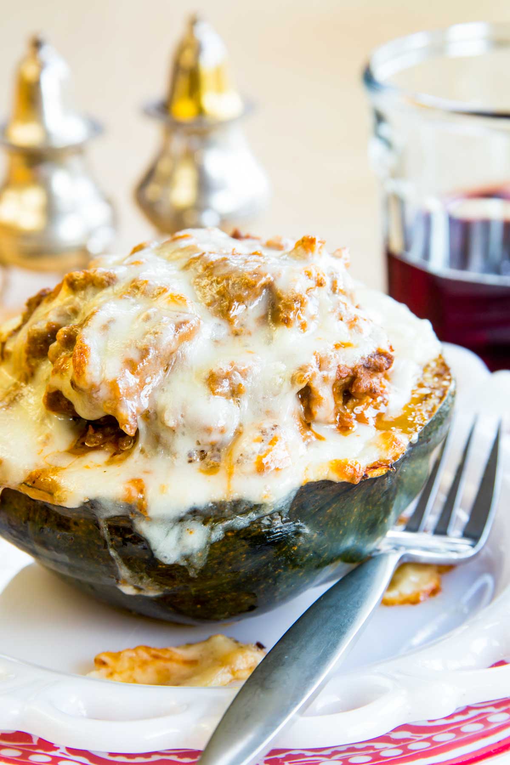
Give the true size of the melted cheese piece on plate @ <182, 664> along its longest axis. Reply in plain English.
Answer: Judging from the image, the melted cheese piece on plate @ <182, 664> is about 4.0 cm long.
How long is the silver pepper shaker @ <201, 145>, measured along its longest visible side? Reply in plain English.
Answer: Based on the photo, the length of the silver pepper shaker @ <201, 145> is estimated at 8.2 cm.
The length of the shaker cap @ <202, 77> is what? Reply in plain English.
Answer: Based on the photo, the length of the shaker cap @ <202, 77> is estimated at 4.0 cm.
